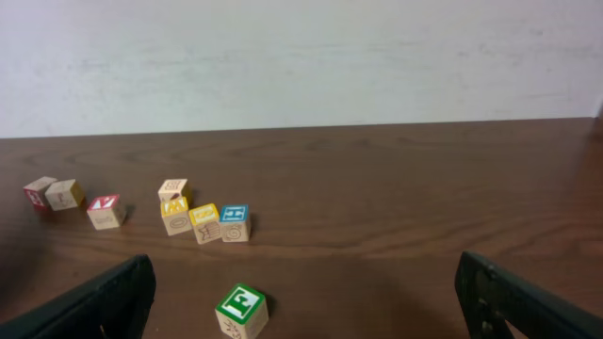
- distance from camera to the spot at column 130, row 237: 14.2 in
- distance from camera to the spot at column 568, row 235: 12.8 in
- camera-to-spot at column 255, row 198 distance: 16.3 in
